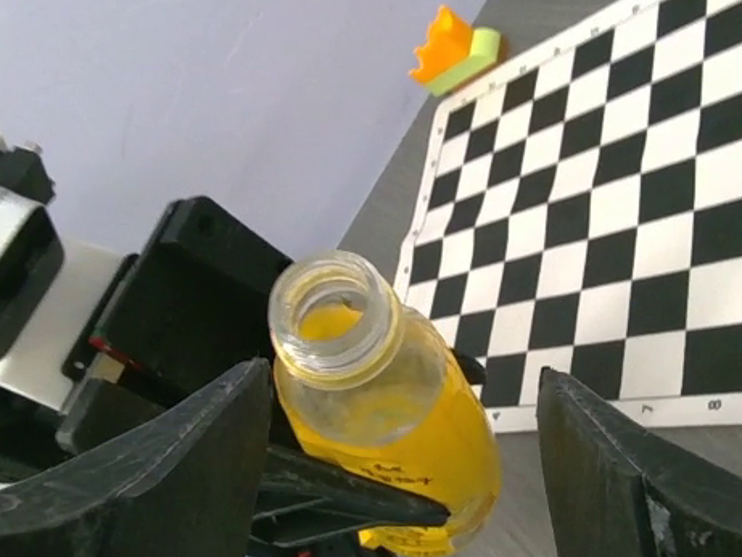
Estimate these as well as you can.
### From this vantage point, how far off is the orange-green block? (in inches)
around 24.3 in

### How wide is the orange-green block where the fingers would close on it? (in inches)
around 2.3 in

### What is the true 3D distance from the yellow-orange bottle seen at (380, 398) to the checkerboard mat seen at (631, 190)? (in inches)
around 12.3 in

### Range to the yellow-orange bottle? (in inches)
around 6.9 in

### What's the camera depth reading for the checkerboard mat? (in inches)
around 17.1 in

